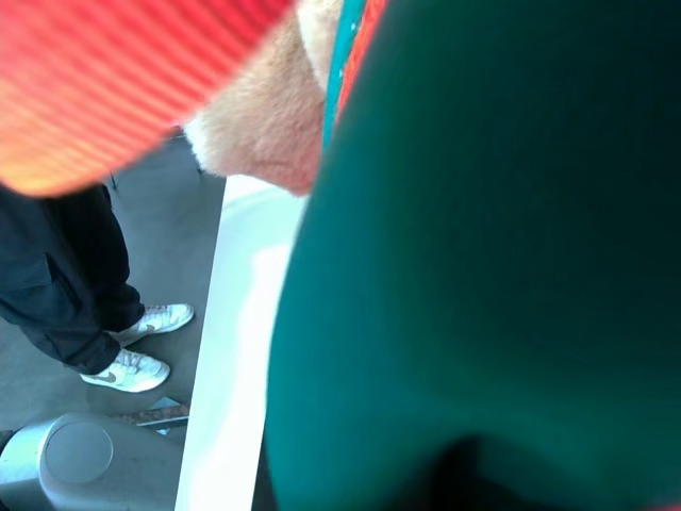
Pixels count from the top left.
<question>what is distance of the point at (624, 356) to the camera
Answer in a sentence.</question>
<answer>The point at (624, 356) sits about 6.1 cm away.</answer>
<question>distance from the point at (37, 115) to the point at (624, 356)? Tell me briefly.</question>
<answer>Around 10.2 cm, point to point.</answer>
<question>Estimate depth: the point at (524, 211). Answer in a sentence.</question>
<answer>The point at (524, 211) sits about 6.3 cm away.</answer>
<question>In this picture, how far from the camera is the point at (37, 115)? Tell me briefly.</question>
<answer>Somewhere near 7.1 cm.</answer>
